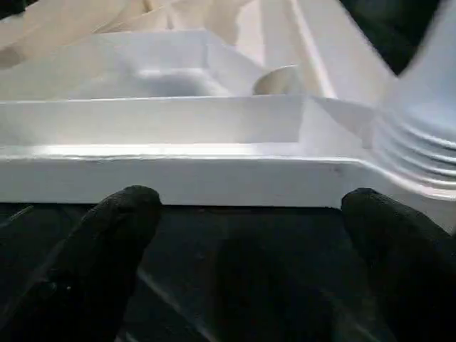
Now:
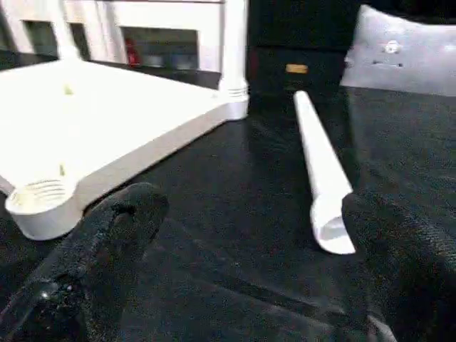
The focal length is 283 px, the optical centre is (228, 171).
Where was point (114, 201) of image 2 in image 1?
on the gripper
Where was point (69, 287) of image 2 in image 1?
on the gripper
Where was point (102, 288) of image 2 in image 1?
on the gripper
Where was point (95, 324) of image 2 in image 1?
on the gripper
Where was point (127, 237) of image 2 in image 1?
on the gripper
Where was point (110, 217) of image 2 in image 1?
on the gripper
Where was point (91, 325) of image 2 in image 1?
on the gripper
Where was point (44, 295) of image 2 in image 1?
on the gripper
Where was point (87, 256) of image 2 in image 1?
on the gripper
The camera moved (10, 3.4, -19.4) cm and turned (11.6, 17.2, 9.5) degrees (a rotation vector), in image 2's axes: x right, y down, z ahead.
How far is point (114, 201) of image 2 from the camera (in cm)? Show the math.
Match in image 1: it moves with the camera, so can't triangulate
Depth by eye ≈ 7.8 cm
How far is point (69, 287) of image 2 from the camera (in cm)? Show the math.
Match in image 1: it moves with the camera, so can't triangulate
Depth by eye ≈ 5.5 cm
